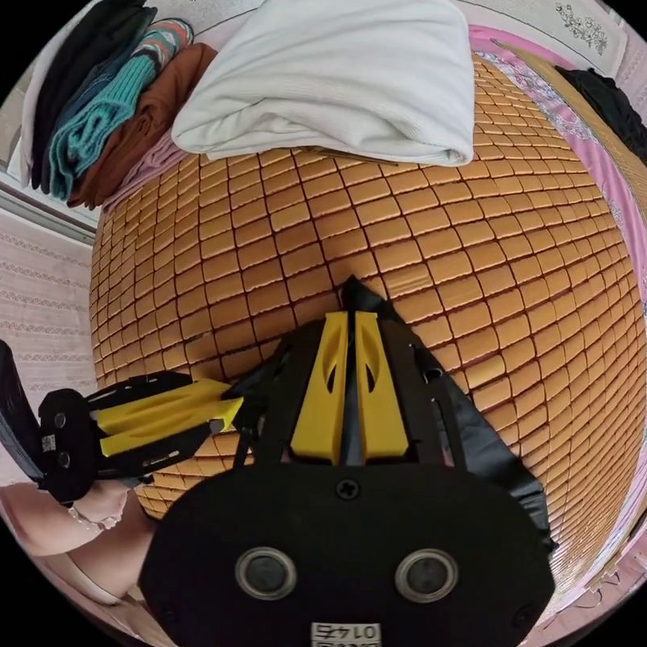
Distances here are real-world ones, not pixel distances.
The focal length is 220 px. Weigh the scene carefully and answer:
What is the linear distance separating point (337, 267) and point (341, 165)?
0.11 m

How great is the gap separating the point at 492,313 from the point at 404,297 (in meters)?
0.08

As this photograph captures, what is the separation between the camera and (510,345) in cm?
15.5

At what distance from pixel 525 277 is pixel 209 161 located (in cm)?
38.6

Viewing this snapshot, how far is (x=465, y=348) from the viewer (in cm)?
16.3

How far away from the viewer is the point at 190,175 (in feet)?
0.75

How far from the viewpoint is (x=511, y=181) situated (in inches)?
6.34

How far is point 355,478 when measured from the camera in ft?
0.15

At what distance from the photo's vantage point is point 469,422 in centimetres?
15.2

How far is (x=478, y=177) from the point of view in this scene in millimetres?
169

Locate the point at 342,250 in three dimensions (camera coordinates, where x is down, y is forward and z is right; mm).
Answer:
(-63, 188, 16)

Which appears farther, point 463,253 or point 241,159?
point 241,159

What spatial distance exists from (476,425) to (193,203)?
0.37 meters

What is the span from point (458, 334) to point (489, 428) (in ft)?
0.29

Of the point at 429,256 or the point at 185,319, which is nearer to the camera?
the point at 429,256

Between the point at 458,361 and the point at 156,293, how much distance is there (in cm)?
32.1

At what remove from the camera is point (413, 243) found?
0.18 metres

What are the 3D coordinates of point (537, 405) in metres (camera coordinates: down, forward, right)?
(0.083, 0.144, 0.200)

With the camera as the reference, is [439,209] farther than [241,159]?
No

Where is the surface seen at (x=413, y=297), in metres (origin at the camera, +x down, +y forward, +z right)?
(-0.021, 0.174, 0.074)

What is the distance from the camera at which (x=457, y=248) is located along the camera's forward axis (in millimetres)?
169
